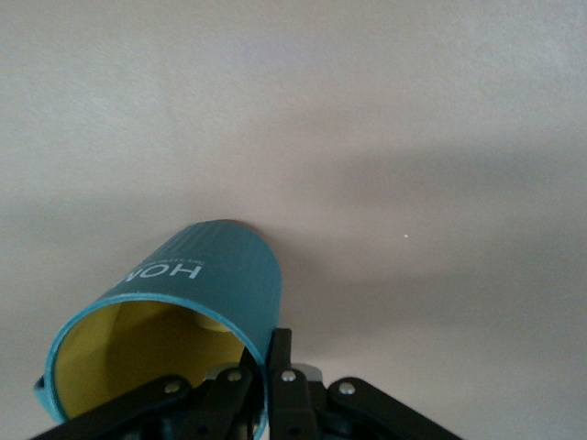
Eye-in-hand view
depth of point (376, 90) = 18.8cm
the cup at (174, 321) range from camera = 20.0cm
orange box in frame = 0
point (378, 23) depth estimate = 18.0cm
